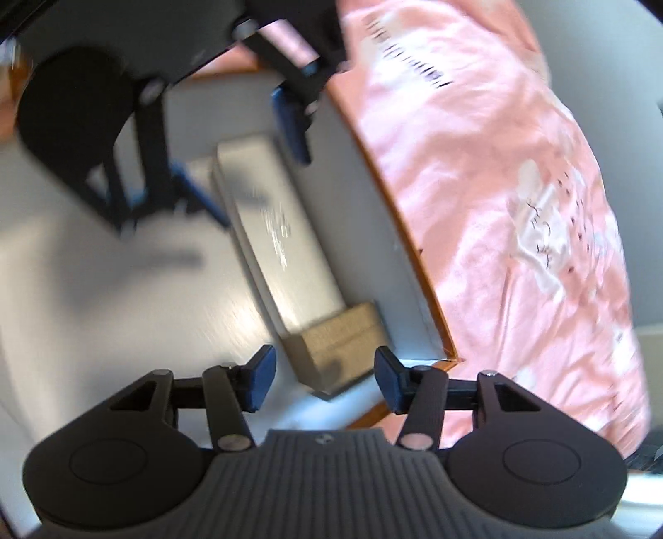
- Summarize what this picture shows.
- Black gripper fingers with blue tips are above an open box holding a long pale box and a small brown block, with pink patterned fabric beside it.
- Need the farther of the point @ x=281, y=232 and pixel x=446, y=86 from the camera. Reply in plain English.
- Of the point @ x=281, y=232 and pixel x=446, y=86, the one sitting further away is pixel x=446, y=86.
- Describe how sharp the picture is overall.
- Somewhat soft and blurry
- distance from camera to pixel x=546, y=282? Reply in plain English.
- From the viewpoint of this photo, pixel x=546, y=282 is 0.442m away.
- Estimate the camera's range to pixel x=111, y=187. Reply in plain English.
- Pixel x=111, y=187 lies at roughly 0.111m from the camera.
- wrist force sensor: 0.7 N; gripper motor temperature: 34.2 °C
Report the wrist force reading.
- 0.7 N
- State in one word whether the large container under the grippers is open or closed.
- Open
